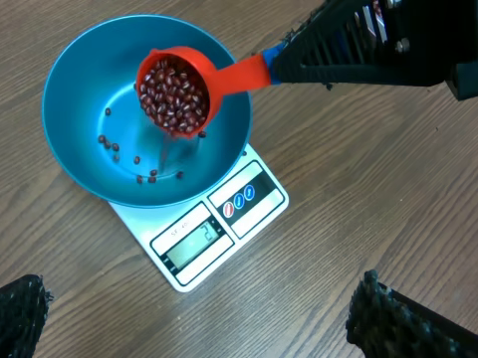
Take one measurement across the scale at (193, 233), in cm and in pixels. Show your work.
Actual span ≈ 15.0 cm
Edges: (146, 250), (262, 162)
Span in pixels = √((262 − 146)² + (250 − 162)²) = 146 px
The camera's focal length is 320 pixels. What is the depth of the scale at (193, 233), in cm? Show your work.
Distance = focal length × actual span ÷ span in pixels = 320 × 15.0 ÷ 146 = 32.9 cm
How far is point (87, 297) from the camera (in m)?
0.313
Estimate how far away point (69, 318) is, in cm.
30.7
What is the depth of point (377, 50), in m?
0.162
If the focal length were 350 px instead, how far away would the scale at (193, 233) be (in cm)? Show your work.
Distance = focal length × actual span ÷ span in pixels = 350 × 15.0 ÷ 146 = 36.0 cm
